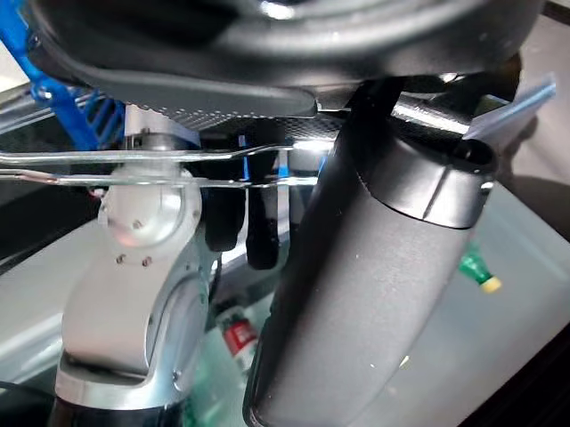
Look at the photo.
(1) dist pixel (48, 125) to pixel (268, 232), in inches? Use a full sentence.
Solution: A string stretched from pixel (48, 125) to pixel (268, 232) would measure 23.5 in.
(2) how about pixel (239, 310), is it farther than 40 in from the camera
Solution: nope
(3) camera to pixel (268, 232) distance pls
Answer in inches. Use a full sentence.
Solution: From the lens, pixel (268, 232) is about 7.0 in away.
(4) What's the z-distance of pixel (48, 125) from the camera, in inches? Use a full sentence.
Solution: From the lens, pixel (48, 125) is about 21.1 in away.
